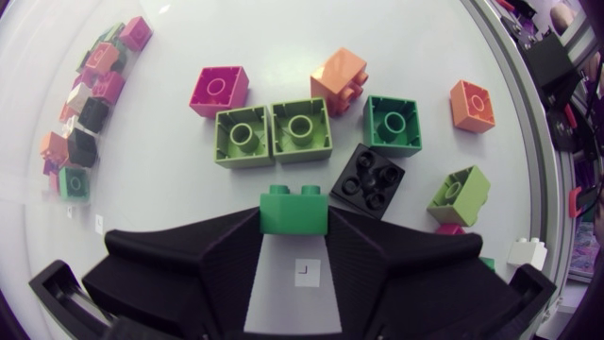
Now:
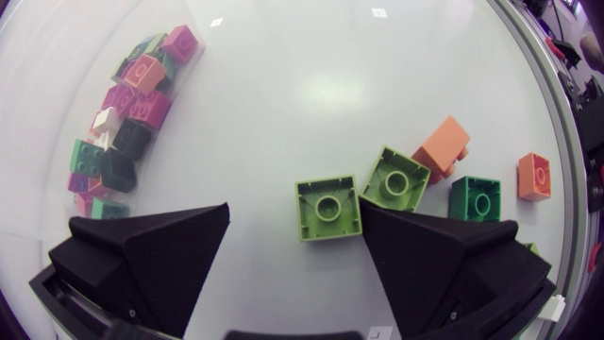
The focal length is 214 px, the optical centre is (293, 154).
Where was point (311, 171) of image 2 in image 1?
hidden
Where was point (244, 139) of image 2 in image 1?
[179, 98]
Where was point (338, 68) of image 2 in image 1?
[257, 32]
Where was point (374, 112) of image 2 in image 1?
[285, 61]
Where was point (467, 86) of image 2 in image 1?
[386, 32]
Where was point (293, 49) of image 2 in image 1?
[223, 23]
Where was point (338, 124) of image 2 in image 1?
[252, 74]
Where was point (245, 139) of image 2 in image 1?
[179, 98]
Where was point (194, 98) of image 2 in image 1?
[143, 75]
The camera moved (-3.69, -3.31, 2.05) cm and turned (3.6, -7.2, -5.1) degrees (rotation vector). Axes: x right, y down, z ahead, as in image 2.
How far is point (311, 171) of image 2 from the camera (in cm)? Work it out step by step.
Match in image 1: hidden, so can't triangulate
Depth ~ 13.5 cm
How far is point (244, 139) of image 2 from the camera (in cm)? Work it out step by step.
Match in image 1: (179, 98)
Lens distortion: too large to triangulate
Depth ~ 15.3 cm
